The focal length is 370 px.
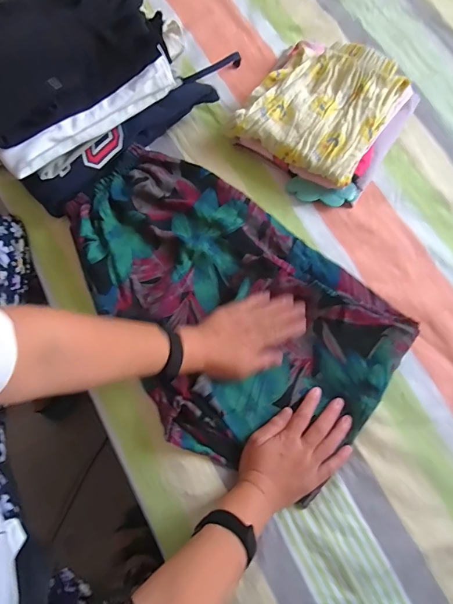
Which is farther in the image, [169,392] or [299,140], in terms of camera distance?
[299,140]

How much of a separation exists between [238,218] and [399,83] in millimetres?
332

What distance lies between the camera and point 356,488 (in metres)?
0.50

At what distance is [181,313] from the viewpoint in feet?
1.81

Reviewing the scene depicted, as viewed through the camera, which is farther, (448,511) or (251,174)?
(251,174)

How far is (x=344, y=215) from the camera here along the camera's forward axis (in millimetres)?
592

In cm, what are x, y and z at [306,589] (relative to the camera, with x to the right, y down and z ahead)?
(9.9, 35.2, 45.2)

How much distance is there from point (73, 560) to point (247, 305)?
0.70m

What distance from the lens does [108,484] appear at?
863 mm

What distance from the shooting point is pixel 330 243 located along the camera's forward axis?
22.87 inches

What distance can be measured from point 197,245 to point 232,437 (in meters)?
0.28

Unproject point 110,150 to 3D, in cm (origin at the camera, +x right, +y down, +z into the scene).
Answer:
(-18.0, -23.5, 57.3)

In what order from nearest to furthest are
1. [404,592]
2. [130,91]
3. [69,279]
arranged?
1. [404,592]
2. [130,91]
3. [69,279]

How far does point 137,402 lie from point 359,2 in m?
0.84

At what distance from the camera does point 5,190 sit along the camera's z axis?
625mm

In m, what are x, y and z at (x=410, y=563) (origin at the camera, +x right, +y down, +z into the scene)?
(0.231, 0.329, 0.463)

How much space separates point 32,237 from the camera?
62.8cm

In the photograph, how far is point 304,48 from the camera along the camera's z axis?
2.063 feet

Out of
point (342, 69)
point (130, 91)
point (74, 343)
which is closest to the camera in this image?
point (74, 343)

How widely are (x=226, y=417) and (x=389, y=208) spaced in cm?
41.8

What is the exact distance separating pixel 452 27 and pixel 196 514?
0.96 m

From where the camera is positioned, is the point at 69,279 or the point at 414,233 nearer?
the point at 414,233

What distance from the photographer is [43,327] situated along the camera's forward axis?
1.042 feet
